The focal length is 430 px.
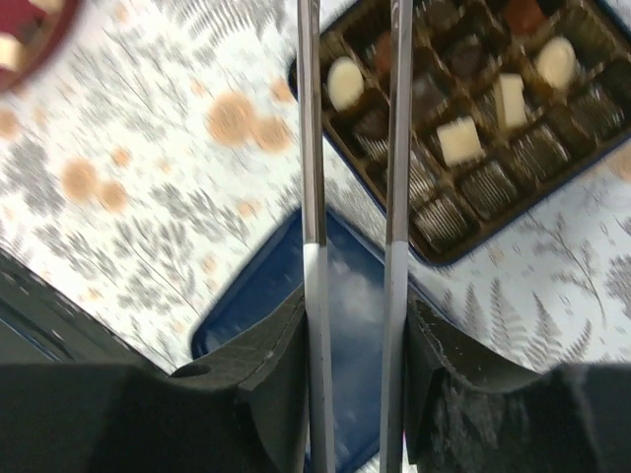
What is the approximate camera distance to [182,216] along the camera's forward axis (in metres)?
0.400

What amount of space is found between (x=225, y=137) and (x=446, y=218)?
0.665 ft

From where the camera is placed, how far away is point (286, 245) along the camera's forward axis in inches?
14.39

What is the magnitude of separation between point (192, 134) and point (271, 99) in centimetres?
8.1

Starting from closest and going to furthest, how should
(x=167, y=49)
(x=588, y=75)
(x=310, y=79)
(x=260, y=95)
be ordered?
1. (x=310, y=79)
2. (x=588, y=75)
3. (x=260, y=95)
4. (x=167, y=49)

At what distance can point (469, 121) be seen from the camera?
0.977 ft

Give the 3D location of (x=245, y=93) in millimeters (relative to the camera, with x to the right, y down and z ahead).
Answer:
(-59, -123, 376)

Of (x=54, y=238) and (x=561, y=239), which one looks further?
(x=54, y=238)

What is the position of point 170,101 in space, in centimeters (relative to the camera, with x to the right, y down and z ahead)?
(-13.0, -12.2, 40.0)

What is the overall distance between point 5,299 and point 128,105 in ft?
0.798

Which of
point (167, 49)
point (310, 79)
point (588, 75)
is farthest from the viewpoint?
point (167, 49)

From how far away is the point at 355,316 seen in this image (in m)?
0.348

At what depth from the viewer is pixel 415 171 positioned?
32.8cm

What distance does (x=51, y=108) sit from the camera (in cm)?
44.4

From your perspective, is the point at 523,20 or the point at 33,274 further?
the point at 33,274

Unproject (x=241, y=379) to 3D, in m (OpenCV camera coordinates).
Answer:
(-0.012, 0.023, 0.070)

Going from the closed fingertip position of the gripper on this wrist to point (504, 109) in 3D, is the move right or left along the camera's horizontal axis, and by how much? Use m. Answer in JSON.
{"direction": "right", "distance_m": 0.118}

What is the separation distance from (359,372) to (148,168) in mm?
265

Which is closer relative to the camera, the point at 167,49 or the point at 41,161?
the point at 167,49

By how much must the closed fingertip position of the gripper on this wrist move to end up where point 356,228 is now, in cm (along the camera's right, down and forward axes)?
(2.0, -2.7, 19.9)

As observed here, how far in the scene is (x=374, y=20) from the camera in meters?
0.305

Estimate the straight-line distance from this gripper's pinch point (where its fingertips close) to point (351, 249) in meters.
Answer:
0.200

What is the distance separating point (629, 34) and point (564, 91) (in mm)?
44

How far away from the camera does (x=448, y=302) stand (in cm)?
32.5

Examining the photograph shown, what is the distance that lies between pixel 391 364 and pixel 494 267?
234 millimetres

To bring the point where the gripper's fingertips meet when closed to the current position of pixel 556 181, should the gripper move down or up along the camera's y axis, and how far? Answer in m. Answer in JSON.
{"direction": "up", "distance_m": 0.055}

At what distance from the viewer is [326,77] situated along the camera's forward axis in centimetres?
32.9
